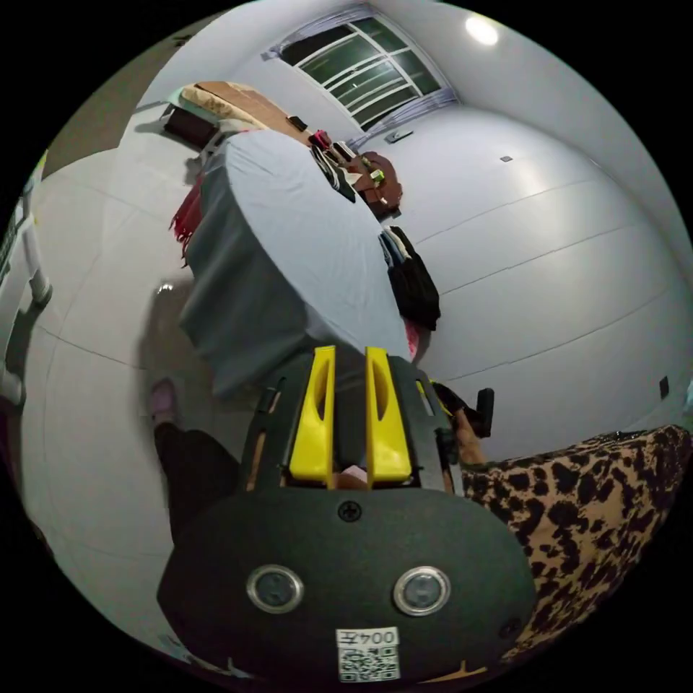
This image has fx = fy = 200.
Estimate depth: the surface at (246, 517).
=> Looks like 42 millimeters.
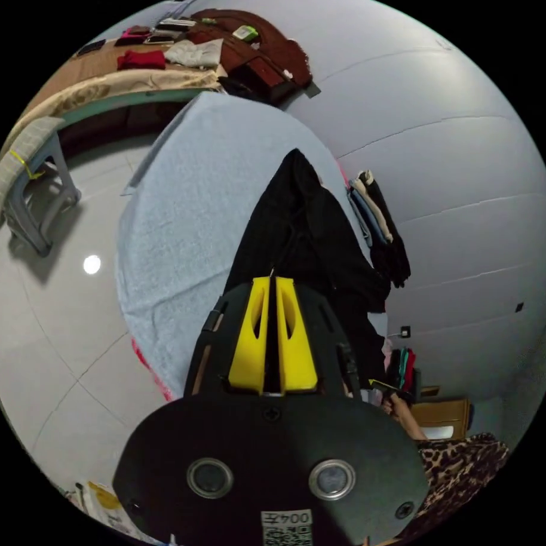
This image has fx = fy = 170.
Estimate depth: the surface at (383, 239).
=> Looks like 809 millimeters.
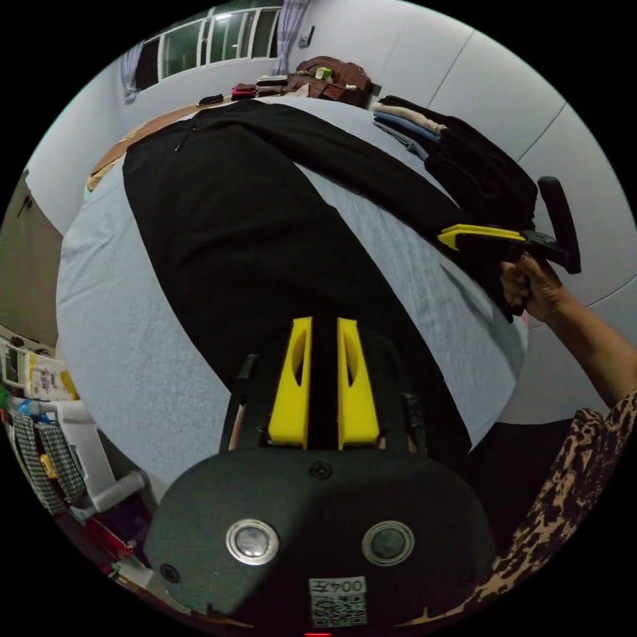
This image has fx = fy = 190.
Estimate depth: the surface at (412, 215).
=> Looks like 269 millimeters.
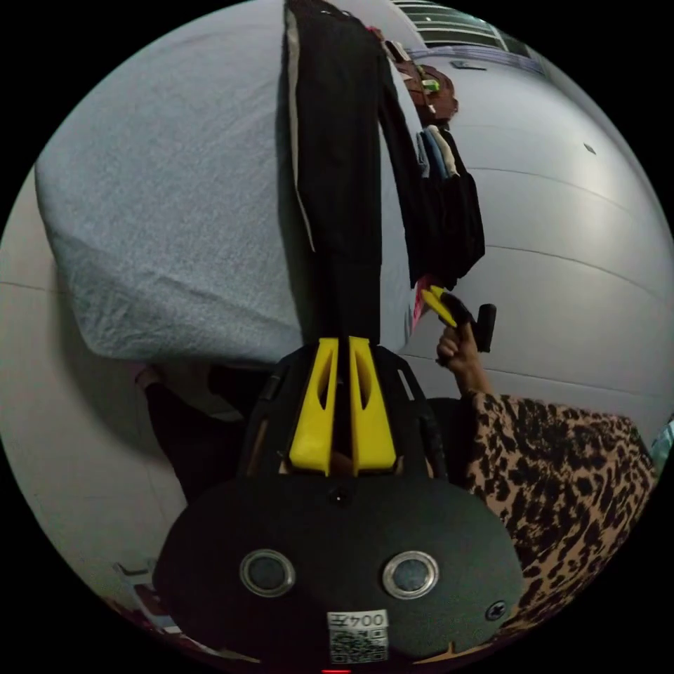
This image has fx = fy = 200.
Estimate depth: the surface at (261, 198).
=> Looks like 163 millimeters.
